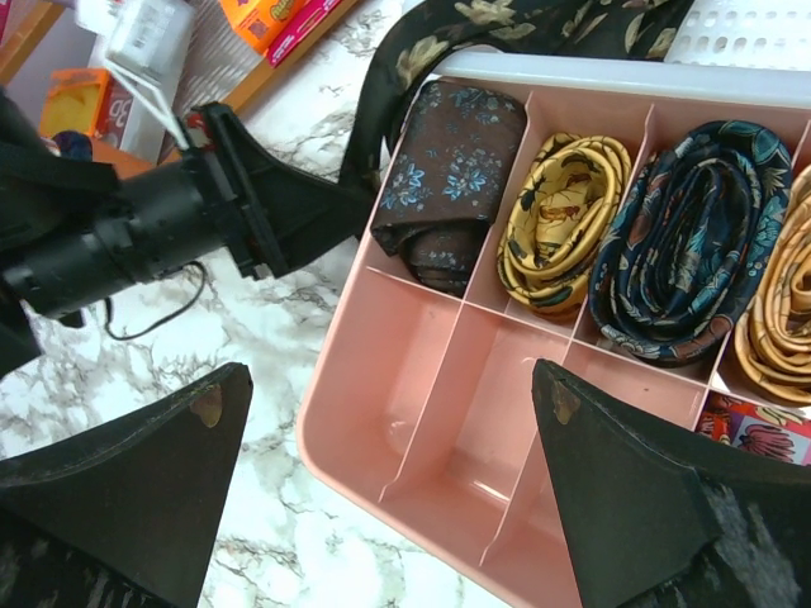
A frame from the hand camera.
Query: How far forward, along the gripper's axis, is the fabric at <686, 250> from the tips of the jaws?
Result: 3.2 in.
Query: How far laterally do the gripper fingers have to travel to be aligned with the fabric at <686, 250>?
Result: 5.2 in right.
Query: Tell me the sideways offset of the pink tray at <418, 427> relative to the end effector.
Result: 0.5 in right.
